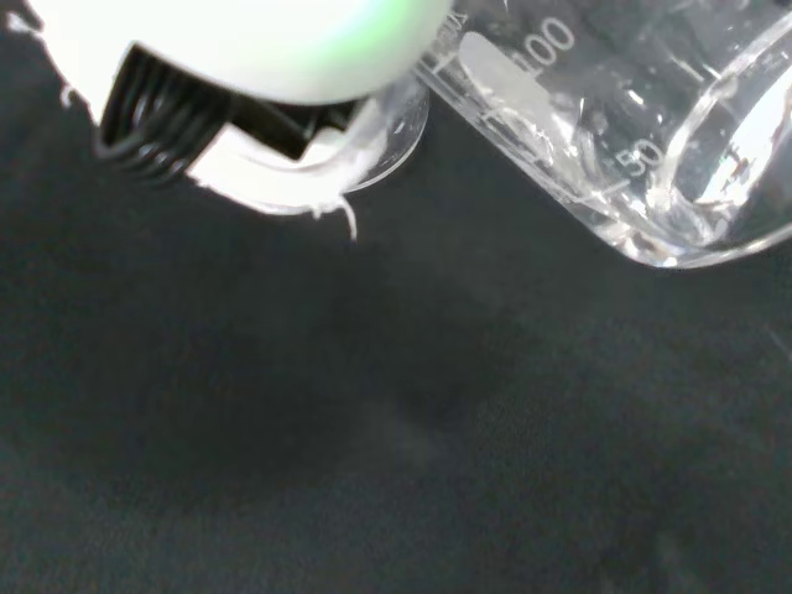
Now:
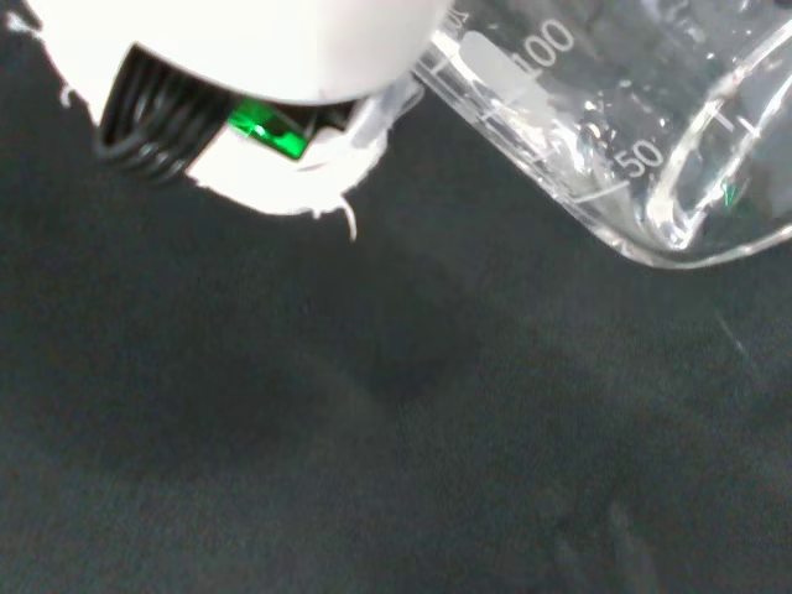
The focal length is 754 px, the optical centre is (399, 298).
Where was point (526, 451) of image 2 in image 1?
[563, 478]
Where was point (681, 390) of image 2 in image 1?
[731, 408]
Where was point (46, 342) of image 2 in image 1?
[73, 378]
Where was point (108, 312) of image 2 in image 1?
[133, 346]
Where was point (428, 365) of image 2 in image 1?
[455, 390]
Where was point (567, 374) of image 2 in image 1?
[604, 395]
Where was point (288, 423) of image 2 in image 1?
[311, 454]
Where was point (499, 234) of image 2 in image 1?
[525, 252]
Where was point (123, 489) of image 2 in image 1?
[145, 525]
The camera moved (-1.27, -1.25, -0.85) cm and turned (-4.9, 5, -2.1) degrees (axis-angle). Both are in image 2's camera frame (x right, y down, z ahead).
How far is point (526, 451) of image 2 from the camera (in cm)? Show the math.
Match in image 1: (563, 478)
Lens distortion: small
Without the rotation = (563, 478) rotated by (4.9, -5, 2.1) degrees = (488, 413)
Disparity in x = 488 - 526 = -38 px
Pixels from centre = 488 - 399 = 89 px
Depth = (focal length × move right - pixels from centre × move ahead) / disparity = (754 × (-1.27) - 89 × (-0.85)) / (-38) = (-957.58 - (-75.65)) / (-38) = -881.93 / (-38) = 23.2 cm
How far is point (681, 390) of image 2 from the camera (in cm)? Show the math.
Match in image 1: (731, 408)
Lens distortion: small
Without the rotation = (731, 408) rotated by (4.9, -5, 2.1) degrees = (650, 351)
Disparity in y = 351 - 390 = -39 px
Pixels from centre = 351 - 298 = 53 px
Depth = (focal length × move down - pixels from centre × move ahead) / disparity = (754 × (-1.25) - 53 × (-0.85)) / (-39) = (-942.5 - (-45.05)) / (-39) = -897.45 / (-39) = 23.0 cm
